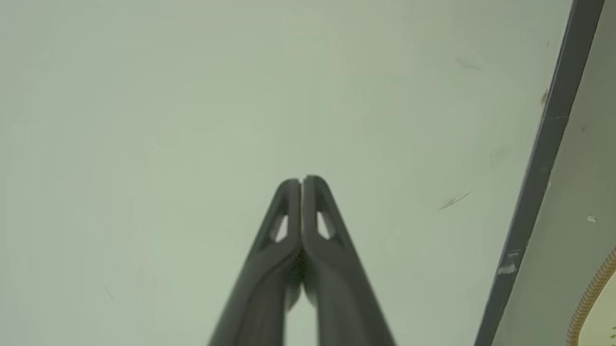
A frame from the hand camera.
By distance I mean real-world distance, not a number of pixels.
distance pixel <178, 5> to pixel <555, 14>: 49.1 cm
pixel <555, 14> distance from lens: 54.9 cm
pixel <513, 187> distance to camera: 71.5 cm
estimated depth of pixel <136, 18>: 46.3 cm
